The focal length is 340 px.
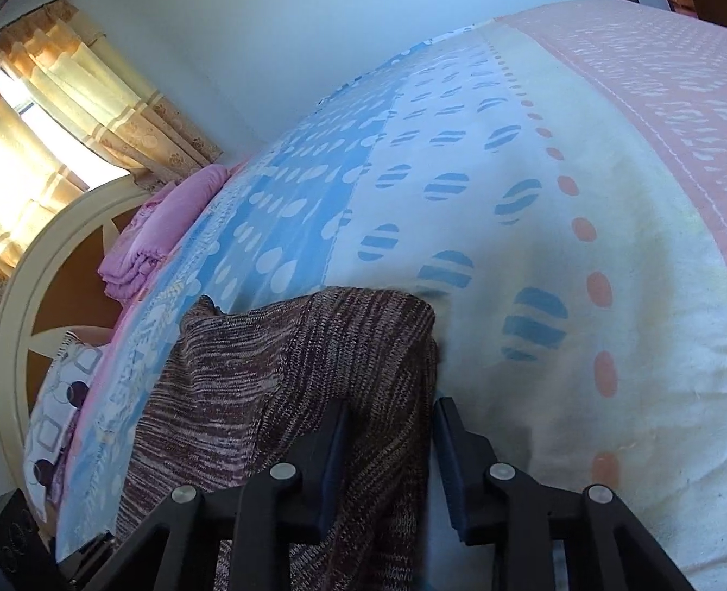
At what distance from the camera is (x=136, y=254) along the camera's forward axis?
944mm

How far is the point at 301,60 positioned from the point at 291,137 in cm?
137.1

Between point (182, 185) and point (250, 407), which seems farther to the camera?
point (182, 185)

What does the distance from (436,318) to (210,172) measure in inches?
53.74

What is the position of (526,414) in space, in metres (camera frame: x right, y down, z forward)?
(0.051, 0.037, 0.090)

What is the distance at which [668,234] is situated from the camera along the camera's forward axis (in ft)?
0.29

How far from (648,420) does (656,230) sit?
0.08 meters

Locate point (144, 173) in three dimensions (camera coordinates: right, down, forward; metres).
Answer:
(-1.065, -0.610, 1.281)

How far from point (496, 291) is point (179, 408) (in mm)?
178

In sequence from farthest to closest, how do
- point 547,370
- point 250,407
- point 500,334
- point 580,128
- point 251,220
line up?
point 251,220, point 580,128, point 250,407, point 500,334, point 547,370

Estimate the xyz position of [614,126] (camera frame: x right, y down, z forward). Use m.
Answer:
(0.149, -0.108, 0.140)

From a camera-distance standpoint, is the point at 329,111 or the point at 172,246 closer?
the point at 329,111

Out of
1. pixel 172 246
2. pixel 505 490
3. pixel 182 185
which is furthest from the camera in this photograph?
pixel 182 185

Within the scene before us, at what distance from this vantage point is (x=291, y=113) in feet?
6.42

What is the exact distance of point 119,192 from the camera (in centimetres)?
119.6

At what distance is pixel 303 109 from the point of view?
192.6 centimetres

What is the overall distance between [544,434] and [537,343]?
33mm

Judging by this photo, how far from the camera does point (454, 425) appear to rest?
3.61 inches

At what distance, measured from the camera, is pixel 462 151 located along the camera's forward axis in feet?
0.69

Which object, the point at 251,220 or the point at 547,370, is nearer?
the point at 547,370

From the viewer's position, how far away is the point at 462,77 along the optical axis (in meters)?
0.34

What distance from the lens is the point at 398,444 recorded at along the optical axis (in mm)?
100

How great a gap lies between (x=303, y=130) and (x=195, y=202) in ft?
1.94
